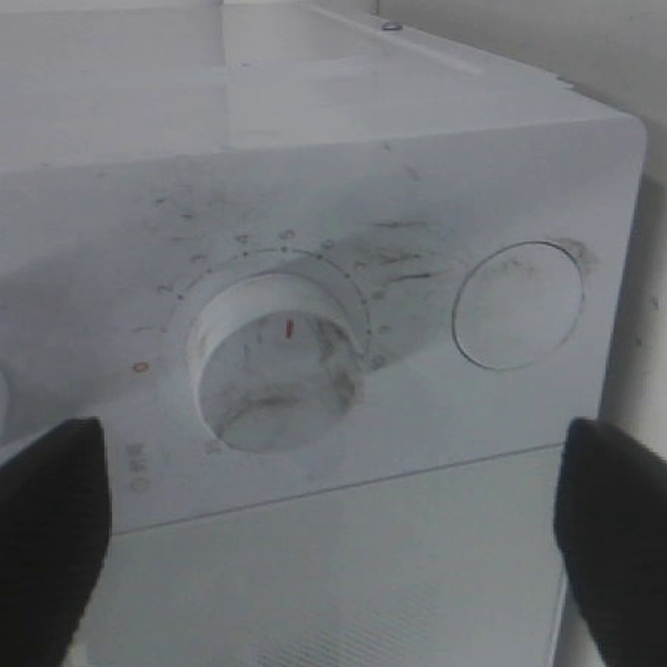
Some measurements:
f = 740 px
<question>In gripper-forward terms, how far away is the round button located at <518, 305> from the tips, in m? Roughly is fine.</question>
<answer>0.07 m or so.</answer>
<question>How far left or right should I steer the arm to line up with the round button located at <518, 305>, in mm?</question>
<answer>48 mm to the right.</answer>
